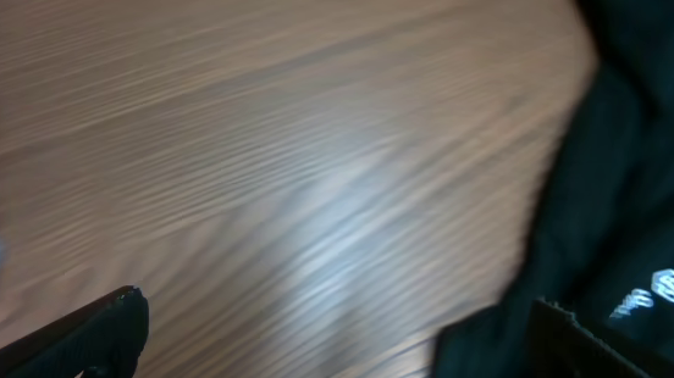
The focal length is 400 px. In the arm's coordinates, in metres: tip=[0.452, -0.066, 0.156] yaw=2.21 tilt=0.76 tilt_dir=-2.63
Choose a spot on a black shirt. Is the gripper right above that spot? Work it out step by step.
Black shirt: at (655, 132)
Going straight down, the gripper lands at: (306, 297)
Error right in the picture ≈ 0.271 m
Error up in the picture ≈ 0.126 m
Picture right, in the arm's axes = (cos(yaw), sin(yaw)) = (cos(2.21), sin(2.21)) = (-0.597, 0.803)
Picture up, in the arm's axes = (-sin(yaw), cos(yaw)) = (-0.803, -0.597)
Move = error right * picture right + error up * picture up = 0.271 * (-0.597, 0.803) + 0.126 * (-0.803, -0.597) = (-0.263, 0.142) m
Target = tip + move = (0.452, -0.066) + (-0.263, 0.142) = (0.189, 0.076) m
Distance to move = sqrt((-0.263)^2 + 0.142^2) = 0.299 m
Lined up (within 0.02 m)? 0.299 >= 0.02, so no
